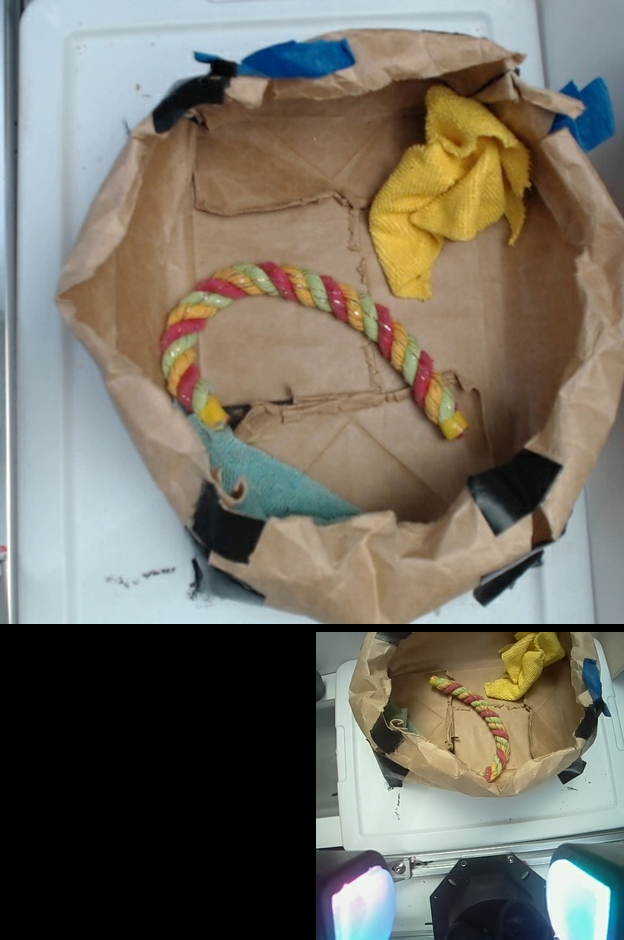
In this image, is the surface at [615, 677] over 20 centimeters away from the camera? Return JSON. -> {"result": true}
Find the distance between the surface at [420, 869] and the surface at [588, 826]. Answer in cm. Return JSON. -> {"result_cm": 24}
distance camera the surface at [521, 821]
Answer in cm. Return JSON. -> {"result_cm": 29}
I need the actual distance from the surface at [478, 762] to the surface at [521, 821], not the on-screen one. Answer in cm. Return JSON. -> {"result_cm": 10}
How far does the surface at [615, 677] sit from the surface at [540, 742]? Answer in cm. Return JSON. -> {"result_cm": 17}
